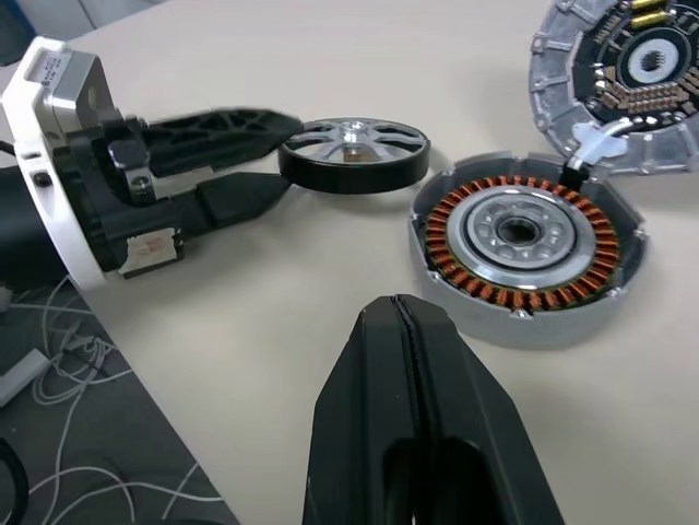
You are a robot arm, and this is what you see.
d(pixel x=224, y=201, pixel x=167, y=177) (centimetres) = 5.4
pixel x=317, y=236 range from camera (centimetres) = 21.7
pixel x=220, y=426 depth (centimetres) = 16.0
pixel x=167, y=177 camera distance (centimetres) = 16.6
